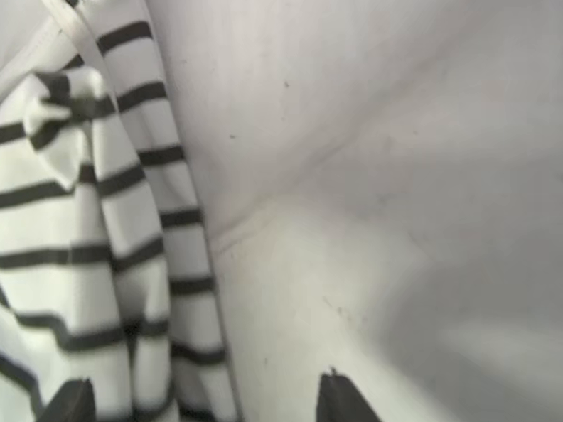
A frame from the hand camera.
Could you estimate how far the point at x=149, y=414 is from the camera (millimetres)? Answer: 124 millimetres.
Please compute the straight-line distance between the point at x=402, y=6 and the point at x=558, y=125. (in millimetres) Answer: 34 millimetres.
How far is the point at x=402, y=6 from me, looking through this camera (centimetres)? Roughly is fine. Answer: 10 centimetres.
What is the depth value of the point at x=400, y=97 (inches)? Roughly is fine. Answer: 4 inches.
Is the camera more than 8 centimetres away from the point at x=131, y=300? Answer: Yes.
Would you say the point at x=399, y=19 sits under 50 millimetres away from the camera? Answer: No.
